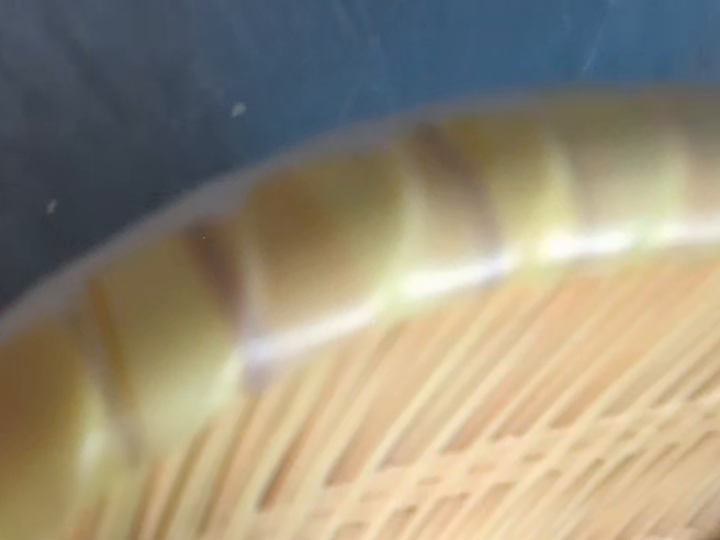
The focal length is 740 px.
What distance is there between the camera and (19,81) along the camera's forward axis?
78mm

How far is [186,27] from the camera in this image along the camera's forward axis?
3.92 inches

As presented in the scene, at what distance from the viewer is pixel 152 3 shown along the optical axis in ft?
0.31

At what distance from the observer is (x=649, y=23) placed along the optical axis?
0.26 m

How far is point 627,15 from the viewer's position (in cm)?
24.6
